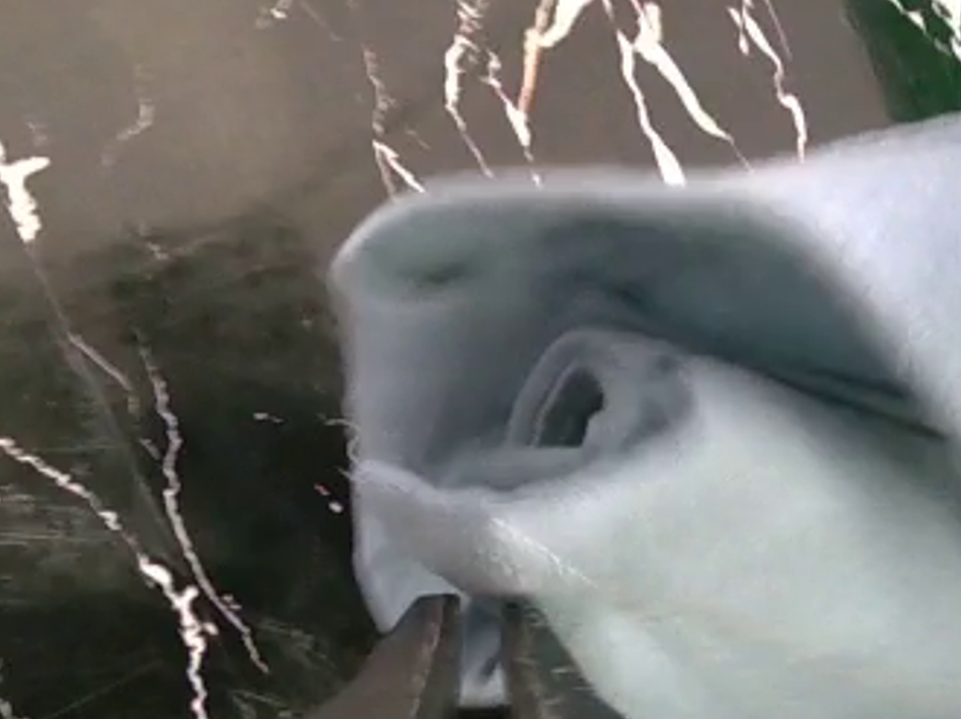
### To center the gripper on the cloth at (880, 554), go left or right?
My answer: right.

